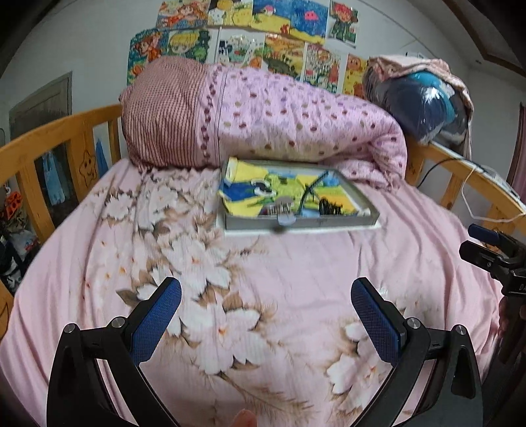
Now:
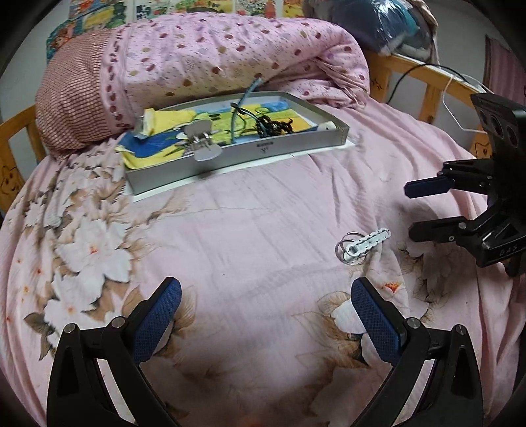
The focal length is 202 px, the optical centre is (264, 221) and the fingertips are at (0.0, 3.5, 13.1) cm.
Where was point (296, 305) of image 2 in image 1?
[327, 318]
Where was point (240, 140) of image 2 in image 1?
[305, 211]
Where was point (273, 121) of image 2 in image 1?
[329, 203]
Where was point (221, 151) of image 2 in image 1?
[295, 221]
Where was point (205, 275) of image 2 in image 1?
[280, 293]
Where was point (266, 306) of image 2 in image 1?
[312, 315]
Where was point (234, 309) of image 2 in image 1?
[296, 313]
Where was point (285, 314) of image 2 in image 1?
[321, 321]
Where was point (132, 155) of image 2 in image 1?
[228, 201]
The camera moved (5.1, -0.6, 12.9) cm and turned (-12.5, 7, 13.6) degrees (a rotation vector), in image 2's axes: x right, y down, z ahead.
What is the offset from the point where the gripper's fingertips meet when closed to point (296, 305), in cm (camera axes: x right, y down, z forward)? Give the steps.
In image 1: (327, 318)
Lens distortion: too large to triangulate
Estimated depth ~ 13.2 cm
Right of the camera ~ 2.3 cm
Down from the camera ~ 5.9 cm
Offset = (right, down, depth) - fingertips = (2.3, 5.9, 13.2) - (0.0, 3.5, 13.1) = (2.3, 2.4, 0.1) cm
If I closed now, would that point be between the fingertips? no
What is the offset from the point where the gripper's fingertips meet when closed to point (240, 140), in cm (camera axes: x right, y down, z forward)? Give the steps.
In image 1: (305, 211)
Lens distortion: too large to triangulate
Estimated depth ~ 26.7 cm
Right of the camera ~ -3.3 cm
Down from the camera ~ -11.5 cm
Offset = (right, down, depth) - fingertips = (-3.3, -11.5, 26.7) - (0.0, 3.5, 13.1) = (-3.3, -15.0, 13.6) cm
If I closed now, would that point be between the fingertips? no
